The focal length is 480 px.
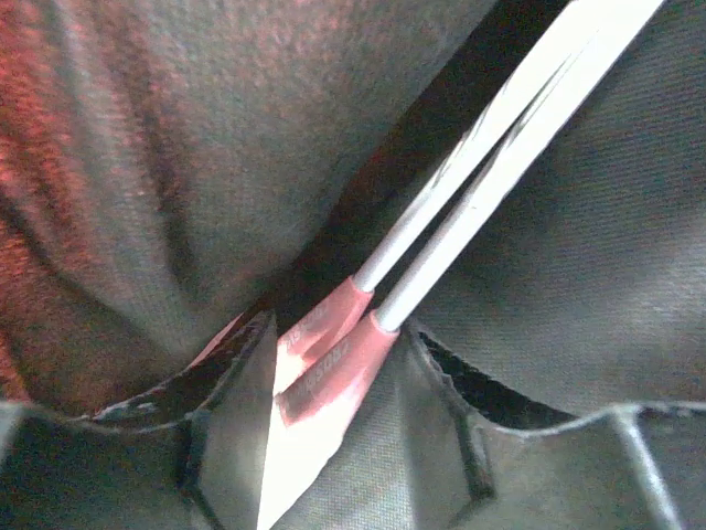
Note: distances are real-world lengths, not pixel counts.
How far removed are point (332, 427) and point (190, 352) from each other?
0.151ft

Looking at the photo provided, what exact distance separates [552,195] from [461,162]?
3.2 centimetres

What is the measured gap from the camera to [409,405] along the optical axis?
0.110 meters

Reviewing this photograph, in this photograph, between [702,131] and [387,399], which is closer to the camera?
[702,131]

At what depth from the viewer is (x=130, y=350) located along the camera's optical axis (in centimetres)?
12.2

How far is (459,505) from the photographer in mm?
66

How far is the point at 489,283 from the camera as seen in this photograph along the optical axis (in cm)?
13.5

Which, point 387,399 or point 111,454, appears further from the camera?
point 387,399

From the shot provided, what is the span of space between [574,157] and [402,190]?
4.2 centimetres

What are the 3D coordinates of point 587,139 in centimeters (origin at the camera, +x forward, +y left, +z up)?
(11.3, -5.5, 2.9)

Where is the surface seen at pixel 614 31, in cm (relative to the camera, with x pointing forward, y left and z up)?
(8.2, -4.5, 4.0)

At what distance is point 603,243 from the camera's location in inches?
4.63

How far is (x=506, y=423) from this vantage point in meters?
0.067

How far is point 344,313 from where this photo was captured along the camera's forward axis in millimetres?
127

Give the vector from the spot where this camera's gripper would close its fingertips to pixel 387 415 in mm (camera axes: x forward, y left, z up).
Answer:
(1, -17, -30)

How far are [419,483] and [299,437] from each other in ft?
0.151

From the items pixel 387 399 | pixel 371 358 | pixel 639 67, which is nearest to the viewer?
pixel 639 67

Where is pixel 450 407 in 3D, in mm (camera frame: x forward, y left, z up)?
(76, -16, -23)

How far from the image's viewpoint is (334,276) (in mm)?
139

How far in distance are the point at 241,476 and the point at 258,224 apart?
5.8cm

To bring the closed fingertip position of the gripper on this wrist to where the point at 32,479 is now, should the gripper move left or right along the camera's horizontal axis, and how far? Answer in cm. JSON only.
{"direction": "left", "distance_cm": 1.8}

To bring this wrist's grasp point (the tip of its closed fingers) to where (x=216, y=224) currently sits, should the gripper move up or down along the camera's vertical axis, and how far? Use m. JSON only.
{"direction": "up", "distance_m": 0.027}

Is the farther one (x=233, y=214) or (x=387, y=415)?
(x=387, y=415)

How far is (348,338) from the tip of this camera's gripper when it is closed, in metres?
0.023

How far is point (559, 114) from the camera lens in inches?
3.51

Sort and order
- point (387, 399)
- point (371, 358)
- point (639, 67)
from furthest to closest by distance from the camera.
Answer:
point (387, 399) → point (371, 358) → point (639, 67)
